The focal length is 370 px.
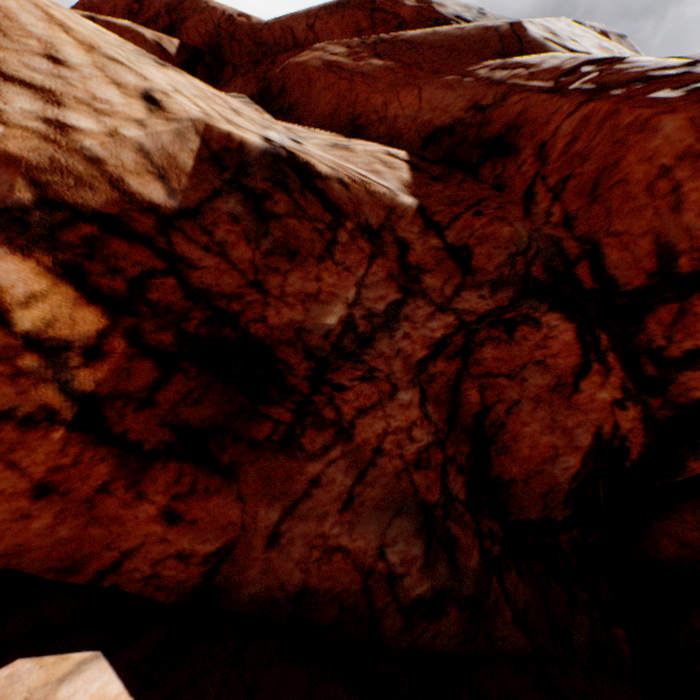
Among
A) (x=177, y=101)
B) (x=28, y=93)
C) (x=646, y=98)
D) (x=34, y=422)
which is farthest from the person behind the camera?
(x=646, y=98)

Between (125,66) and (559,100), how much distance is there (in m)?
6.14

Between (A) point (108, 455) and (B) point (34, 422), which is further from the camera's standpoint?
(A) point (108, 455)

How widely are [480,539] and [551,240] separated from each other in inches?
171

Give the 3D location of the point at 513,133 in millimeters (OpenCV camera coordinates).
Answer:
(2894, -3820, 6552)

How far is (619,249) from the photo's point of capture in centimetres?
505

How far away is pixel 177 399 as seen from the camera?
14.1 ft

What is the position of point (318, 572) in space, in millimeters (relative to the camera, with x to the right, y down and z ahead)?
(-348, 2503, 4136)

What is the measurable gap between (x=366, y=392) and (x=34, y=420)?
328 centimetres

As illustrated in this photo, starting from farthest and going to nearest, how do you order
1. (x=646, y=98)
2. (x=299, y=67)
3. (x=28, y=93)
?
1. (x=299, y=67)
2. (x=646, y=98)
3. (x=28, y=93)

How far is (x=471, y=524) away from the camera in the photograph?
491cm

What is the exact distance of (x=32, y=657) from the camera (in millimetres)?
3084

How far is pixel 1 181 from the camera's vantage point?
9.90 ft

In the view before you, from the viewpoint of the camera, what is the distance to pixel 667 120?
4540mm

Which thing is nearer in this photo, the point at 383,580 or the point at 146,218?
the point at 146,218

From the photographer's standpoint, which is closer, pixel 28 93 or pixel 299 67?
pixel 28 93

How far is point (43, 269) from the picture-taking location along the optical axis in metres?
3.17

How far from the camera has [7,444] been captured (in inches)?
125

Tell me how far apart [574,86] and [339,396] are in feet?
20.9

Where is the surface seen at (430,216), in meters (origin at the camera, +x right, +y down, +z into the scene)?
(1.25, -2.04, 5.71)

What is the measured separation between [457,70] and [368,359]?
25.7 ft

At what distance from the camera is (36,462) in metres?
3.35

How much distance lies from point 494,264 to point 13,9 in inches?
252
